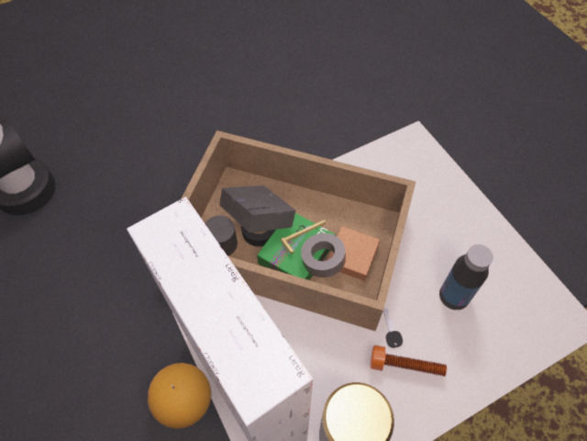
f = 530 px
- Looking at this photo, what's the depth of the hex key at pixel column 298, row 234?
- Close to 73.8 cm.
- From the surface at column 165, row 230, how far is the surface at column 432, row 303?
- Just about 41.7 cm.
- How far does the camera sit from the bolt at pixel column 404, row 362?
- Somewhere near 65.8 cm.
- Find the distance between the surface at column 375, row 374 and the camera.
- Looks like 67.3 cm.
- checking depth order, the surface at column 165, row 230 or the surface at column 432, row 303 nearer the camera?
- It's the surface at column 165, row 230.
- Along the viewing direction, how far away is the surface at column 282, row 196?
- The camera is 81.1 cm from the surface at column 282, row 196.
